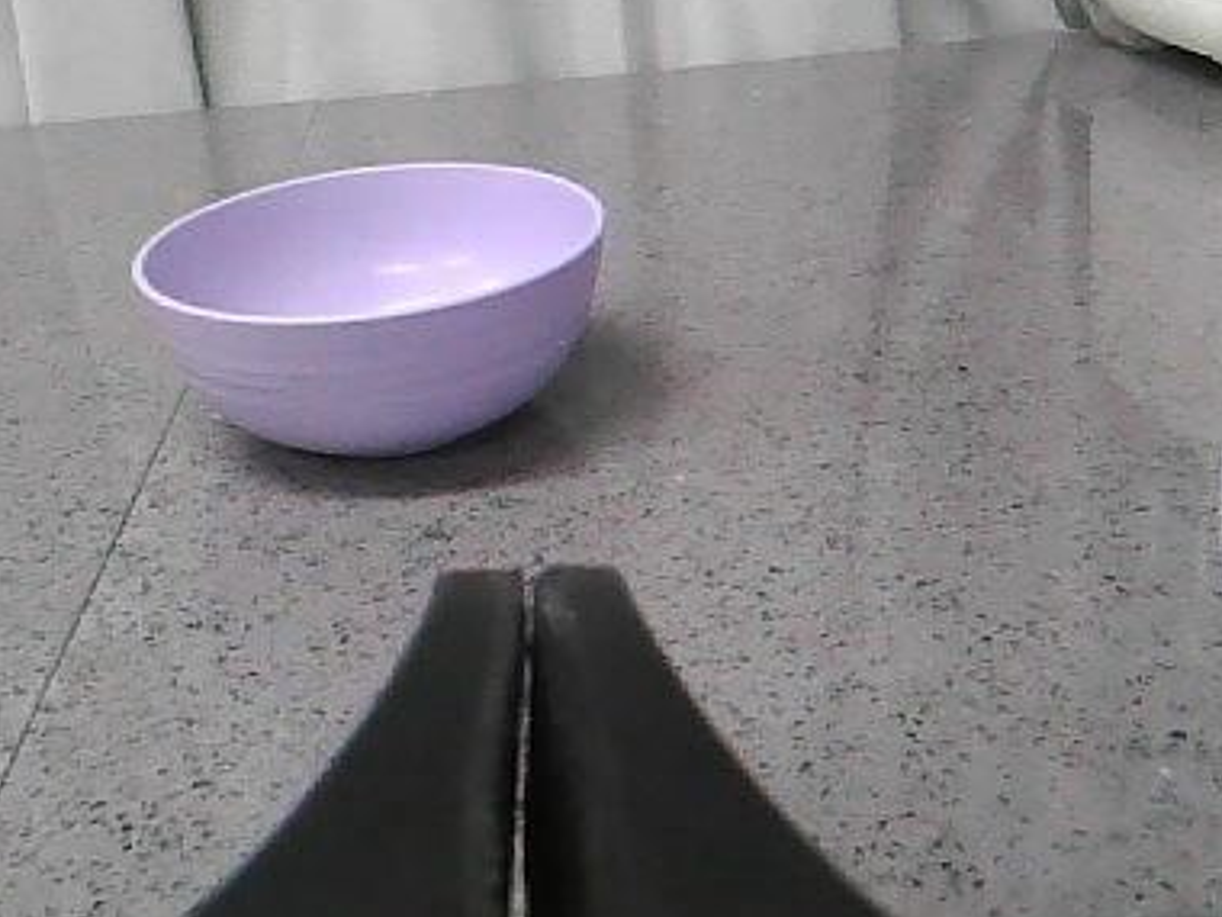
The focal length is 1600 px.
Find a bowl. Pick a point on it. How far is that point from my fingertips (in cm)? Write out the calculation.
Where the fingertips would meet: pixel (529, 687), depth: about 12.0 cm
Bowl: pixel (316, 265), depth: about 50.8 cm
Ahead = object depth - fingertip depth = 50.8 - 12.0 = 38.8 cm
Right of the fingertips: about -6.7 cm
Down from the fingertips: about -3.7 cm
Total distance = sqrt(ahead^2 + right^2 + down^2) = sqrt(38.8^2 + (-6.7)^2 + (-3.7)^2) = 39.5 cm
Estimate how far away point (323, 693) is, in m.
0.345
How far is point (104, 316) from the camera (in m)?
0.579
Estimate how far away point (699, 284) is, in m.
0.554
